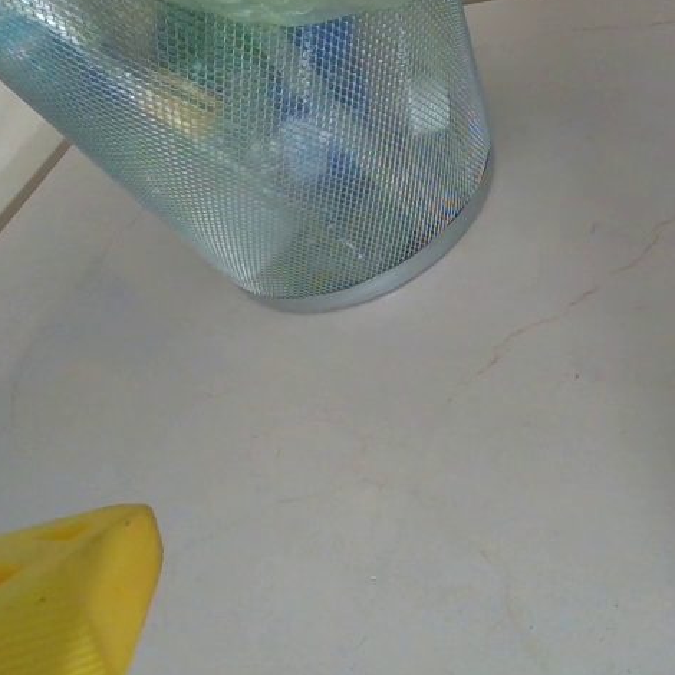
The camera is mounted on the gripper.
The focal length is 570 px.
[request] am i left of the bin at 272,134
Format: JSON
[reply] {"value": false}
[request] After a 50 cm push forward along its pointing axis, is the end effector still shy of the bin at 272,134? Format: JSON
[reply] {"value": false}
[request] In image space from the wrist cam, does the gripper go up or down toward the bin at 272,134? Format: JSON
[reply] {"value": "up"}
